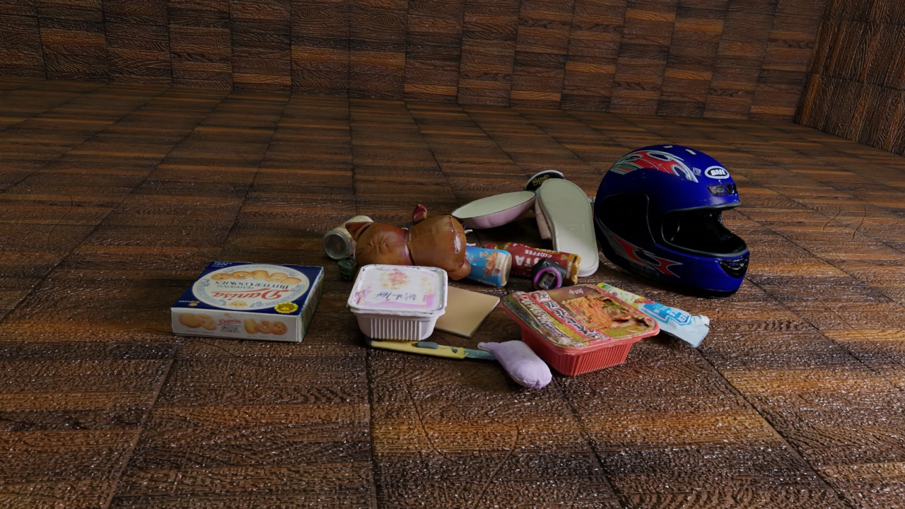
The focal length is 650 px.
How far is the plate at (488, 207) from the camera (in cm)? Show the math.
Edges: (451, 215), (535, 194)
True size: about 18.8 cm
Apparent size = sqrt((535 - 451)^2 + (215 - 194)^2) = 87 px
Depth = focal length * true size / apparent size = 650 * 18.8 / 87 = 140.5 cm
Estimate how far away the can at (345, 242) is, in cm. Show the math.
Edges: (323, 250), (373, 221)
True size: about 10.9 cm
Apparent size = sqrt((373 - 323)^2 + (250 - 221)^2) = 58 px
Depth = focal length * true size / apparent size = 650 * 10.9 / 58 = 122.2 cm
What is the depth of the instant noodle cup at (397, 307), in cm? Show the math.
Edges: (347, 302), (447, 302)
True size: about 14.8 cm
Apparent size = 447 - 347 = 100 px
Depth = focal length * true size / apparent size = 650 * 14.8 / 100 = 96.2 cm
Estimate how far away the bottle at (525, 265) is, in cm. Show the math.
Edges: (484, 247), (579, 264)
True size: about 17.6 cm
Apparent size = sqrt((579 - 484)^2 + (264 - 247)^2) = 97 px
Depth = focal length * true size / apparent size = 650 * 17.6 / 97 = 117.9 cm
